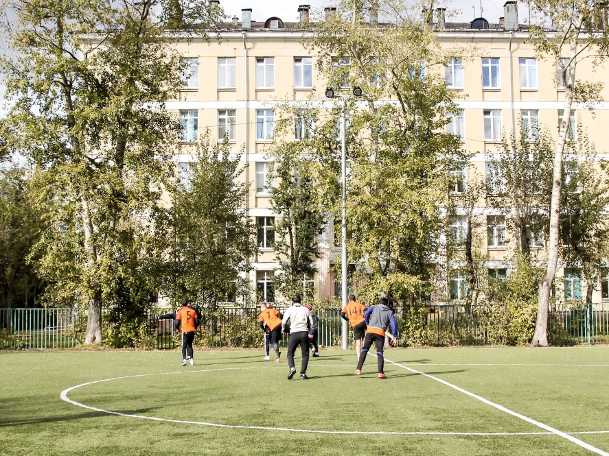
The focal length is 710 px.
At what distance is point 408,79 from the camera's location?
3304 centimetres

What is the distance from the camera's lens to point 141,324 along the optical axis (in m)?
31.5

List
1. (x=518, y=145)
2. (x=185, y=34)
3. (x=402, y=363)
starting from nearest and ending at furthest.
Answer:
(x=402, y=363) < (x=185, y=34) < (x=518, y=145)

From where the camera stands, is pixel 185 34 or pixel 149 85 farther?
pixel 185 34

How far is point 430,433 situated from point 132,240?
903 inches

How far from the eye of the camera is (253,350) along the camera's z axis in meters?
29.9

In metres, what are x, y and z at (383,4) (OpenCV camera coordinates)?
(3.92, -11.12, 34.98)

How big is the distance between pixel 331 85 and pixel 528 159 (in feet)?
52.4

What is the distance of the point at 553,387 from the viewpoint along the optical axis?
15.2 meters

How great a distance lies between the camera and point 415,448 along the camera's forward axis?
861 centimetres

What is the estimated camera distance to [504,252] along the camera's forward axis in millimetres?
46531

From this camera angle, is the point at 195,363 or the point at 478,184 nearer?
the point at 195,363

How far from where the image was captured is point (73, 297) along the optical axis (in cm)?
3244

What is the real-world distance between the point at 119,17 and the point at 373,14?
1247 centimetres

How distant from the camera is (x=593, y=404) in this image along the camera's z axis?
12366mm

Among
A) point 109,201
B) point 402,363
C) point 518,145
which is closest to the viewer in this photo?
point 402,363

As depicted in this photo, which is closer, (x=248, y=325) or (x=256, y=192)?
(x=248, y=325)

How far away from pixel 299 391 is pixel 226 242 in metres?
21.9

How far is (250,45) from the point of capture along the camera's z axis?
48.6m

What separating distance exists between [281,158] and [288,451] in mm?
31510

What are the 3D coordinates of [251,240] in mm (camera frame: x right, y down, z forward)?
(-3040, 703, 40477)

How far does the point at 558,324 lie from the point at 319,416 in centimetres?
2596

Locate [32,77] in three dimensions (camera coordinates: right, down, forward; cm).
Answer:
(-1122, -621, 2892)
